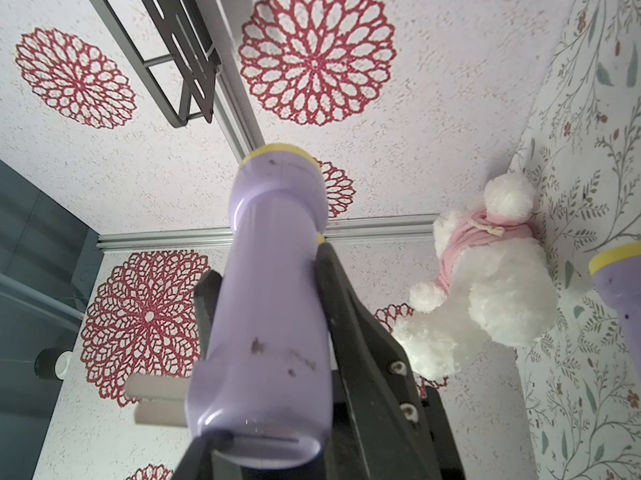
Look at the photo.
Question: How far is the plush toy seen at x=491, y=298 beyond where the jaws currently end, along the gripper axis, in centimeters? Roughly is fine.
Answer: 23 cm

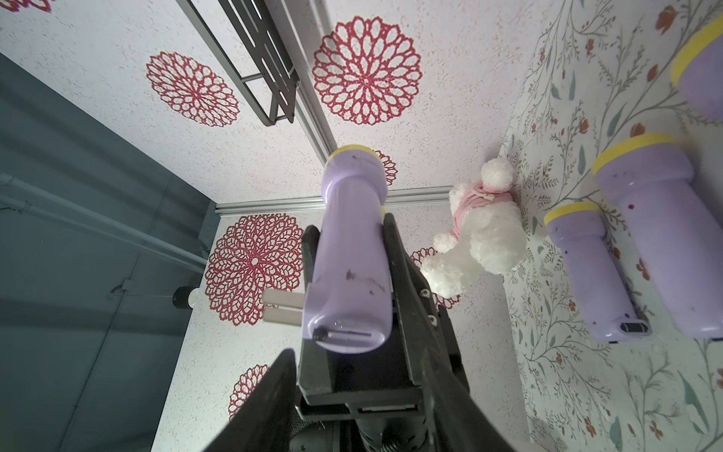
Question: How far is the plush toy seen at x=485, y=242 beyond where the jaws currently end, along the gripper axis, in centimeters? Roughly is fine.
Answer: 25 cm

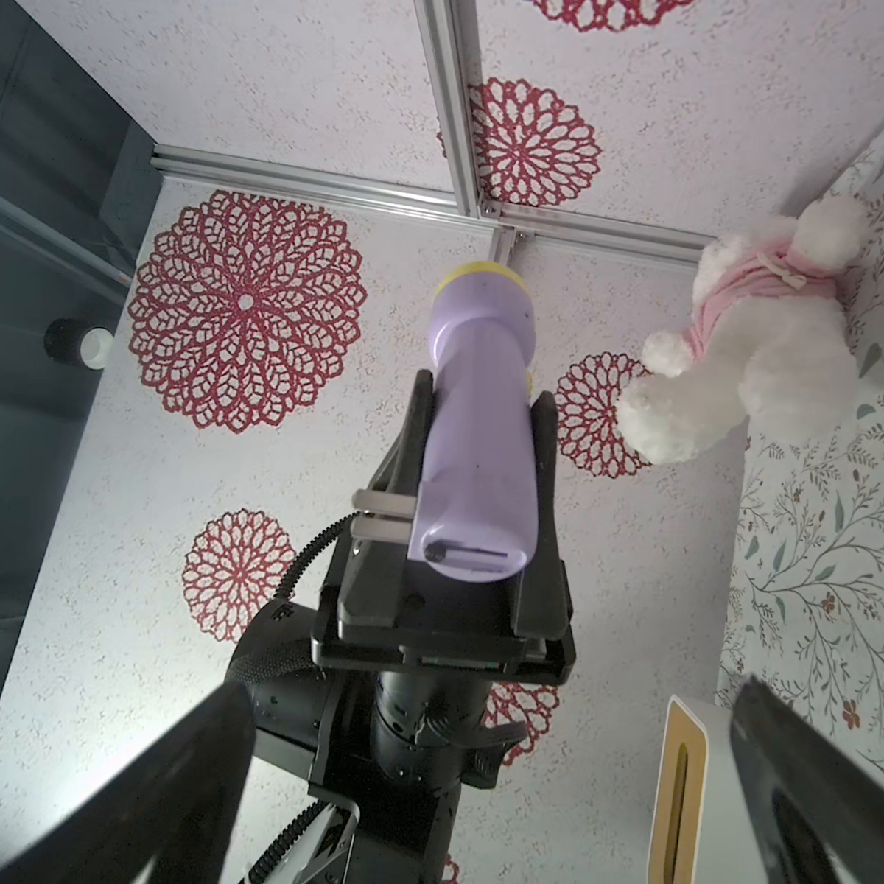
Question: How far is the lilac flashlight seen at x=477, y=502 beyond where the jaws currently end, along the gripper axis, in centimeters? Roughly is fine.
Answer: 5 cm

